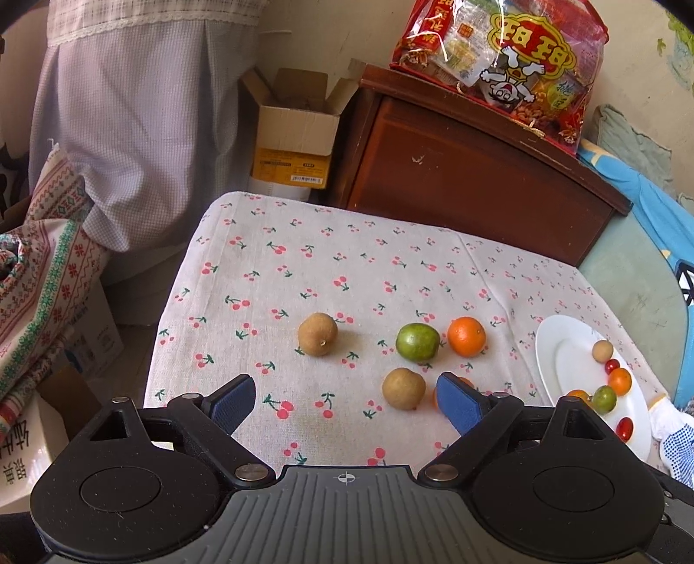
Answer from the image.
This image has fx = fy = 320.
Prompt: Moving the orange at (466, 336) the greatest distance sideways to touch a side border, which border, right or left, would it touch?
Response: left

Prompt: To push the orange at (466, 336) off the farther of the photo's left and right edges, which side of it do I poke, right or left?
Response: right

